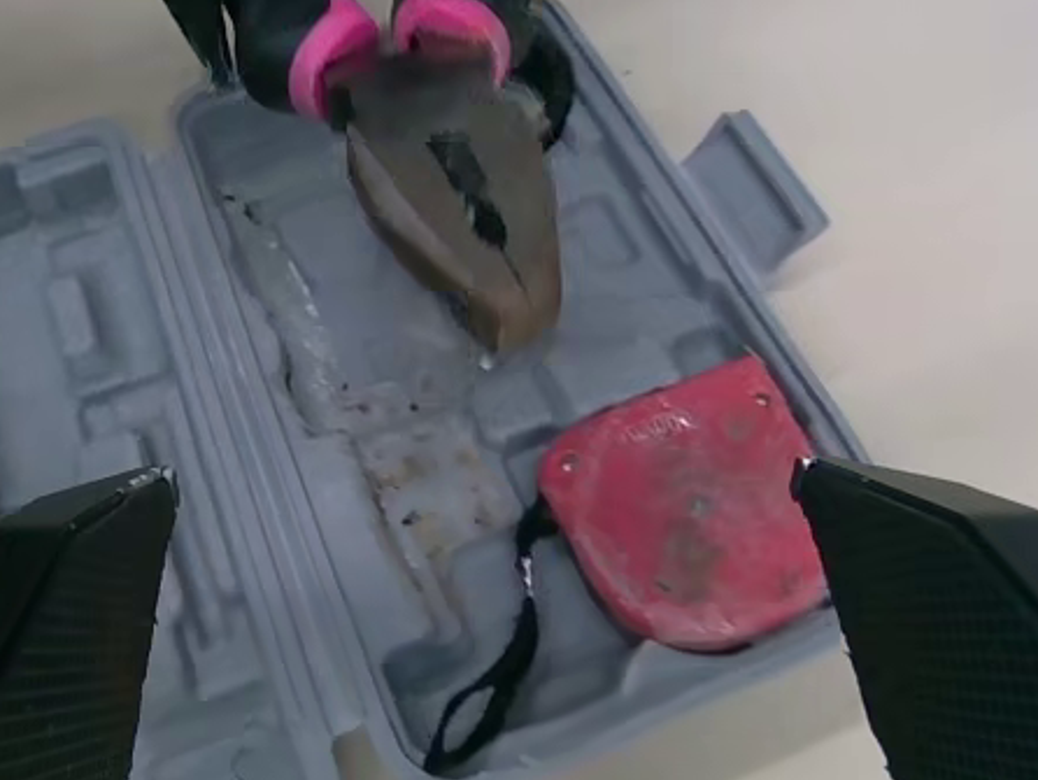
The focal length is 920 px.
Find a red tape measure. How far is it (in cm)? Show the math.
Pixel: (683, 506)
Edges: (639, 396), (759, 637)
Size in pixels = sqrt((759 - 639)^2 + (637 - 396)^2) = 269 px
Physical size ≈ 5.8 cm
Distance = focal length * physical size / size in pixels = 920 * 5.8 / 269 = 19.8 cm
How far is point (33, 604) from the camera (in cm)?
6.8
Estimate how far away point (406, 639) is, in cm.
19.5
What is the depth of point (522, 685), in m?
0.193
